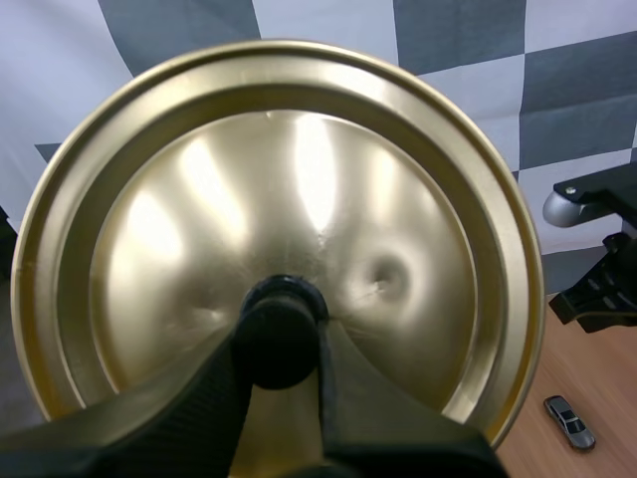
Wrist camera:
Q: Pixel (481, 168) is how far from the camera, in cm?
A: 13.7 cm.
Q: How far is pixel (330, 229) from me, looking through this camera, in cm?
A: 14.5 cm.
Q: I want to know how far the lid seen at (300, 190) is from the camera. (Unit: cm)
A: 14.4 cm.
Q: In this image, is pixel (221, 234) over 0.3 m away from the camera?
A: No.
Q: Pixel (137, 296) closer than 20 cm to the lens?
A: Yes.
